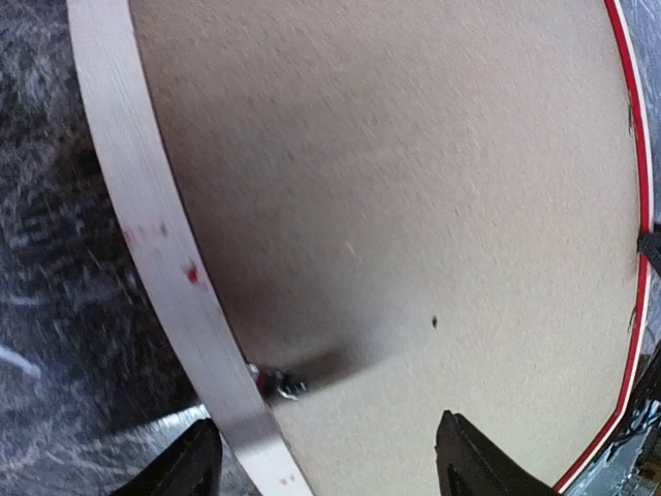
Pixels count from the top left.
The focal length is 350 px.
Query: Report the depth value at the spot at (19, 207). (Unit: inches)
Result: Seen from the camera, the spot at (19, 207) lies at a depth of 2.9 inches.
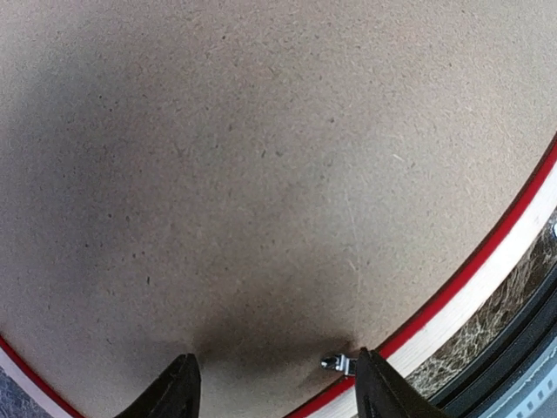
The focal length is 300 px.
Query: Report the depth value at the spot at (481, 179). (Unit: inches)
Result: Seen from the camera, the spot at (481, 179) lies at a depth of 3.6 inches.
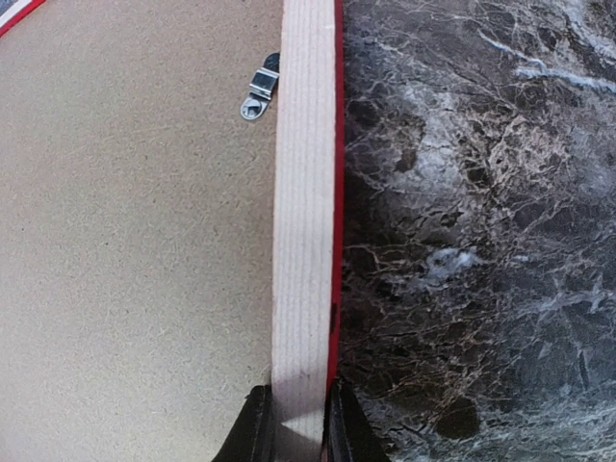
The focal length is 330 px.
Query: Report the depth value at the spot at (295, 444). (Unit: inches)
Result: Seen from the camera, the spot at (295, 444) lies at a depth of 3.2 inches.
